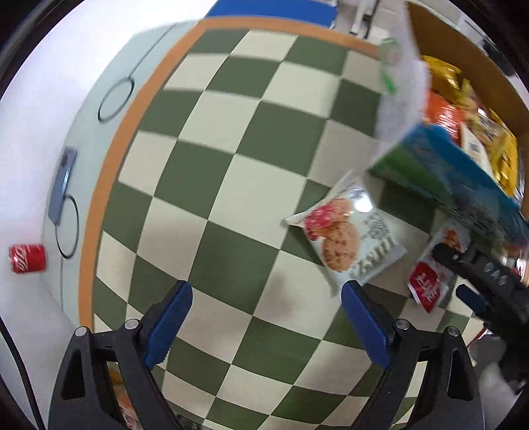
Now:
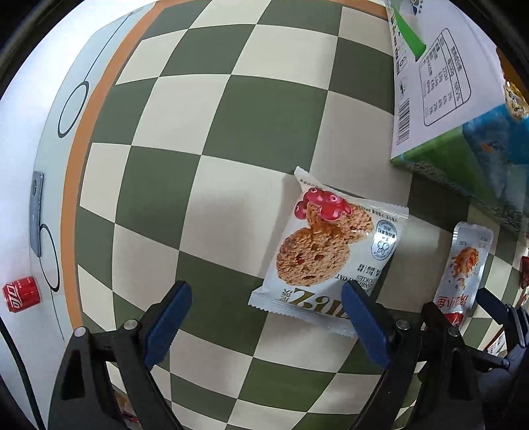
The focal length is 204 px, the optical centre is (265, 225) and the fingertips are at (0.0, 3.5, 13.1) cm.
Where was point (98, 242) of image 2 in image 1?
[131, 212]
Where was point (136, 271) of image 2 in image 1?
[165, 237]
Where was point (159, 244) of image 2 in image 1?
[190, 215]
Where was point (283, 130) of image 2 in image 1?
[295, 145]
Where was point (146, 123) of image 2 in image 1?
[191, 125]
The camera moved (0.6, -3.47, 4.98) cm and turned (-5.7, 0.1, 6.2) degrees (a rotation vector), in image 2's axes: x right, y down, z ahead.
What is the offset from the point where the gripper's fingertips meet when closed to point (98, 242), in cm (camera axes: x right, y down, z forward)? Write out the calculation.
Match in image 1: (131, 212)
Lens distortion: too large to triangulate
Depth by eye ≈ 14.9 cm
Right of the camera ≈ -16.5 cm
Down from the camera ≈ 1.7 cm
From the fingertips = (right, down, depth) - fingertips = (-16.5, 1.7, 14.9) - (0.0, 3.5, 13.1) = (-16.5, -1.8, 1.8) cm
Between the fingers? no
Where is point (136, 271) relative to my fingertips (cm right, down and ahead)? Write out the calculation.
Match in image 1: (165, 237)
Lens distortion: too large to triangulate
Depth by eye ≈ 14.3 cm
Right of the camera ≈ -10.8 cm
Down from the camera ≈ 3.8 cm
From the fingertips = (right, down, depth) - fingertips = (-10.8, 3.8, 14.3) - (0.0, 3.5, 13.1) = (-10.8, 0.3, 1.2) cm
Between the fingers? no
